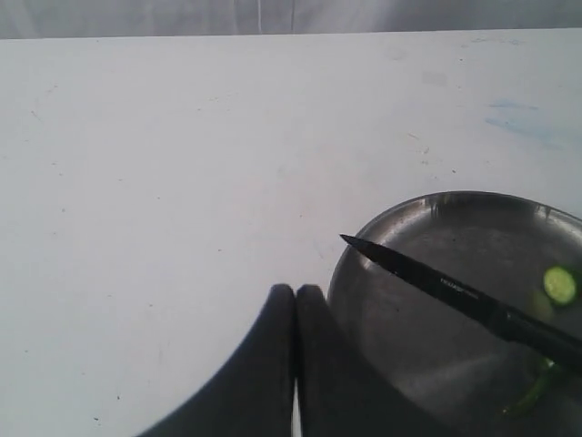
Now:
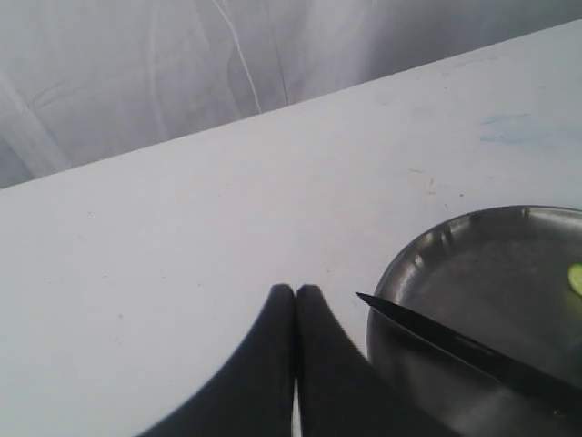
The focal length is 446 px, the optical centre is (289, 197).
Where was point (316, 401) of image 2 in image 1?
on the gripper
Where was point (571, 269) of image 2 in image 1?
[548, 272]
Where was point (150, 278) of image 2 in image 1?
[106, 177]
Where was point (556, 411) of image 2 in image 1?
[503, 405]
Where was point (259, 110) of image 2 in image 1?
[260, 31]
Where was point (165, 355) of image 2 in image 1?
[107, 262]
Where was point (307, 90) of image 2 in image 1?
[317, 23]
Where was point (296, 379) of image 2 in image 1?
on the gripper
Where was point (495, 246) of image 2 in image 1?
[476, 230]
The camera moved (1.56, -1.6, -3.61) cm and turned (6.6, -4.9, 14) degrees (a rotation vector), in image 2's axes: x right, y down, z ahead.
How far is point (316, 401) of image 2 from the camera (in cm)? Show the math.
Match in image 1: it moves with the camera, so can't triangulate
Estimated depth: about 6.8 cm
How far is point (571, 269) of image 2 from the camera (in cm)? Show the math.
Match in image 1: (548, 272)
Lens distortion: small
Corrected for the turn = (548, 272) rotated by (-6.6, 4.9, -14) degrees = (625, 256)
Parallax in x = 625 - 571 = 54 px
Pixels from centre = 625 - 289 = 336 px
Depth = (focal length * move right - pixels from centre * move ahead) / parallax = (446 * 1.56 - 336 * (-3.61)) / 54 = (695.76 - (-1212.96)) / 54 = 1908.72 / 54 = 35.3 cm
